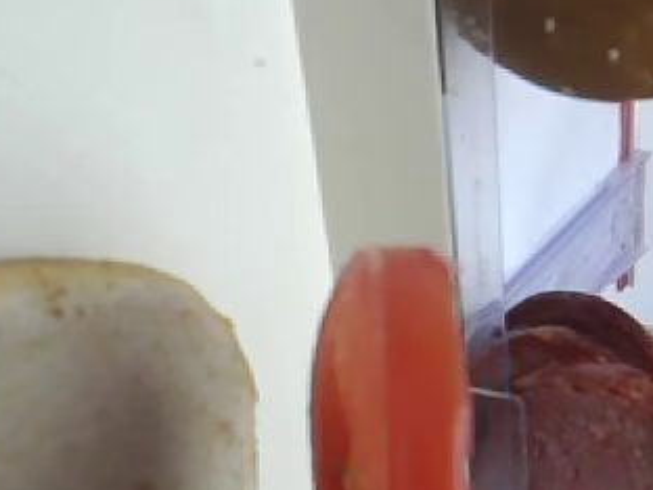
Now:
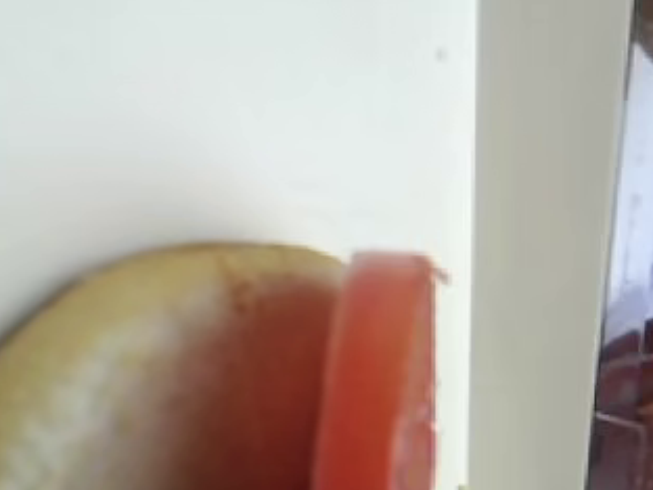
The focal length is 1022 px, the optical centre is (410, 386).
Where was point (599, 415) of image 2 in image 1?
[478, 391]
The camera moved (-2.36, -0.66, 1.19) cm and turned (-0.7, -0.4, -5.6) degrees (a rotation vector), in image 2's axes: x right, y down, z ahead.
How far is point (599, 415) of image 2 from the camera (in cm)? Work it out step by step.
In image 1: (478, 391)
Lens distortion: small
Without the rotation = (478, 391) rotated by (0.7, 0.4, 5.6) degrees = (485, 385)
Disparity in x = 485 − 599 = -114 px
Pixels from centre = 485 − 410 = 75 px
Depth = (focal length × move right − pixels from centre × move ahead) ÷ disparity = (1022 × (-2.36) − 75 × 1.19) ÷ (-114) = (-2411.92 − 89.25) ÷ (-114) = -2501.17 ÷ (-114) = 21.9 cm
